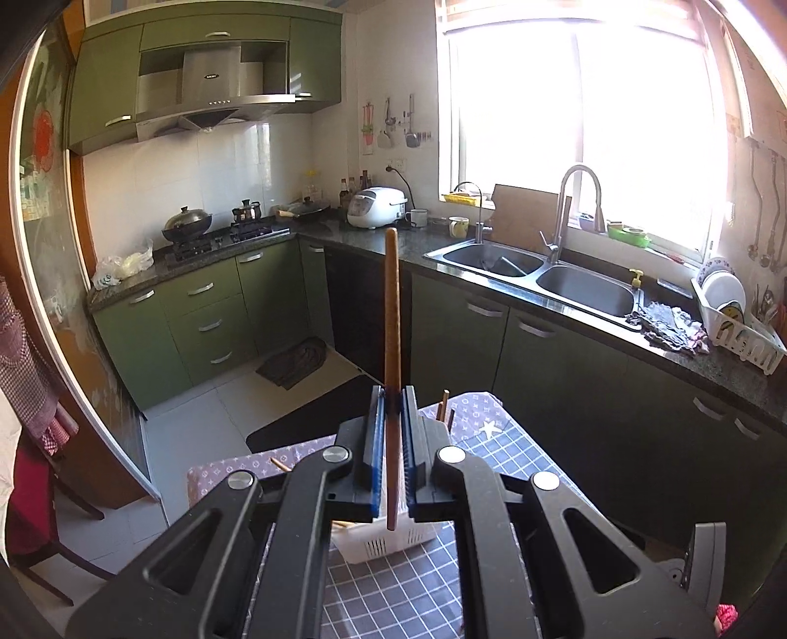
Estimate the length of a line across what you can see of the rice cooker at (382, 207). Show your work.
Physical size ≈ 30.7 cm
Edge pixels: (348, 206), (404, 209)
Size in pixels = √((404 - 348)² + (209 - 206)²) = 56 px
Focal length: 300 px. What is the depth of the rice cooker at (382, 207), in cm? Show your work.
Depth = focal length × physical size / size in pixels = 300 × 30.7 / 56 = 164.5 cm
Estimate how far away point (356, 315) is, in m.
1.519
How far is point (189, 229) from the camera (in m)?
1.333
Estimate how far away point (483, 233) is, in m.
1.317
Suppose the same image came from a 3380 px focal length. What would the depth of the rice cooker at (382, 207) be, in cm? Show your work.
Depth = focal length × physical size / size in pixels = 3380 × 30.7 / 56 = 1853.0 cm
